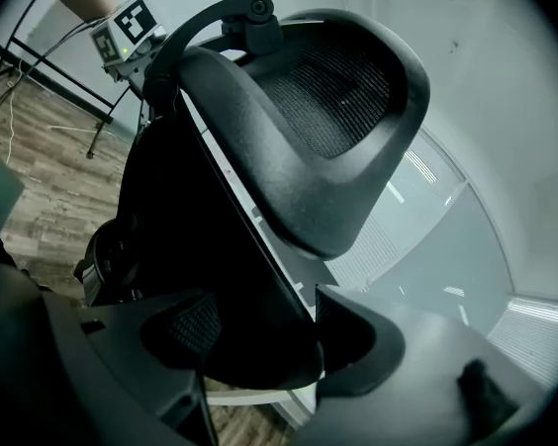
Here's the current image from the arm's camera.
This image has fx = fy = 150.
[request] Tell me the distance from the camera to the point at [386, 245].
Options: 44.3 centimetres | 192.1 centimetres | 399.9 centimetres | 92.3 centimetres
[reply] 92.3 centimetres
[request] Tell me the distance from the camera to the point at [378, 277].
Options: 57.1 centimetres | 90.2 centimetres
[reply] 90.2 centimetres
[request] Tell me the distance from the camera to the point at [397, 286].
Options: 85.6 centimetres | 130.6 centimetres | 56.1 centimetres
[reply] 85.6 centimetres
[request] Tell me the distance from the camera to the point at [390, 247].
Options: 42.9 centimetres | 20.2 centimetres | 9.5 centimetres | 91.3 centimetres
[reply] 91.3 centimetres
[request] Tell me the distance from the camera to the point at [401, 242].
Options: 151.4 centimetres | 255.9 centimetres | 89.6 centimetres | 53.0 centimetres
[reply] 89.6 centimetres
